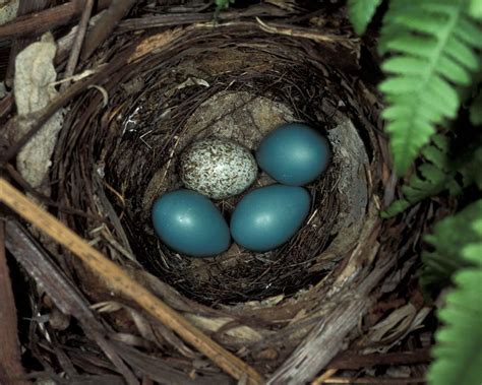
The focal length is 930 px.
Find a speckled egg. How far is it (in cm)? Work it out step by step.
Position in the image: (218, 168)
Edge pixels: (180, 165), (256, 171)
Size in the image = √((256 − 180)² + (171 − 165)²) = 76 px
Actual size ≈ 2.2 cm
Depth = focal length × actual size / size in the image = 930 × 2.2 / 76 = 26.9 cm
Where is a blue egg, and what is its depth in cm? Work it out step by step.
Position in the image: (269, 216)
Edge pixels: (233, 238), (308, 193)
Size in the image = √((308 − 233)² + (238 − 193)²) = 87 px
Actual size ≈ 2.4 cm
Depth = focal length × actual size / size in the image = 930 × 2.4 / 87 = 25.7 cm
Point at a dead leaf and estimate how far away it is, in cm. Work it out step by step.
Position in the image: (33, 102)
Edge pixels: (35, 187), (47, 33)
Size in the image = √((47 − 35)² + (187 − 33)²) = 154 px
Actual size ≈ 3.7 cm
Depth = focal length × actual size / size in the image = 930 × 3.7 / 154 = 22.3 cm
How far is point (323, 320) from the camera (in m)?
0.217
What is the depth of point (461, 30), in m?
0.170
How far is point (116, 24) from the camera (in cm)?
22.2
